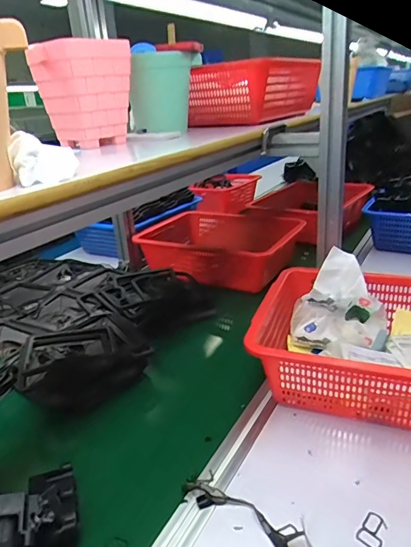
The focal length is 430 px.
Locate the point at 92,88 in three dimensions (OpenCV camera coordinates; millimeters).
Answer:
(-170, -277, 647)

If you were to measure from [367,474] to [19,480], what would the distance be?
52.8 centimetres

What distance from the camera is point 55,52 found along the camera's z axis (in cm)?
62.3

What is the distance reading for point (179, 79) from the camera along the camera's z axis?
29.36 inches

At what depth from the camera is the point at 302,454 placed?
565 mm

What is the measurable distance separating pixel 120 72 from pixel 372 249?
0.855 m

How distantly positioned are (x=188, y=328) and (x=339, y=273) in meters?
0.449

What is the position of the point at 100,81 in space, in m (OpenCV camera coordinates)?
(-0.159, -0.293, 0.656)

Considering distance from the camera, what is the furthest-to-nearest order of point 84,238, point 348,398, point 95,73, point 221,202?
1. point 221,202
2. point 84,238
3. point 95,73
4. point 348,398

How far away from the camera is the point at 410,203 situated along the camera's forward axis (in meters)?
1.139

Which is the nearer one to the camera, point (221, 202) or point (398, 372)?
point (398, 372)

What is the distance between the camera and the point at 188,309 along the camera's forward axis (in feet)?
3.148

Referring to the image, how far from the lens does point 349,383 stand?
563 millimetres

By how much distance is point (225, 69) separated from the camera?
80.0 cm

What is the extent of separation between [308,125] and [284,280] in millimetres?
389

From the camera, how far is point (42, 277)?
1097 mm

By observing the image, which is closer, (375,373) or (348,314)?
(375,373)

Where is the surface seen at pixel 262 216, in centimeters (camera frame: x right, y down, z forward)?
(15.8, -16.0, 120.4)

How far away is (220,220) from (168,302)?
386 mm

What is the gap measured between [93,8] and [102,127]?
0.373 meters

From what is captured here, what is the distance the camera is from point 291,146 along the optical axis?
0.812 m

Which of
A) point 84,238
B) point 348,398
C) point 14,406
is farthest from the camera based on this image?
point 84,238
